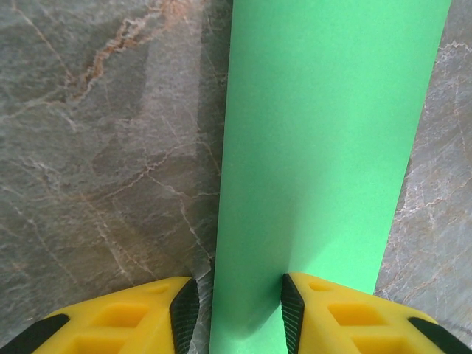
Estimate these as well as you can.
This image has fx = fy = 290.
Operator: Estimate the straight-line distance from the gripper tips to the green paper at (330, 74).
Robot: 7.1 centimetres
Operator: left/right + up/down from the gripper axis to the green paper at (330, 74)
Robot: right by 2.7 centimetres; up by 6.2 centimetres
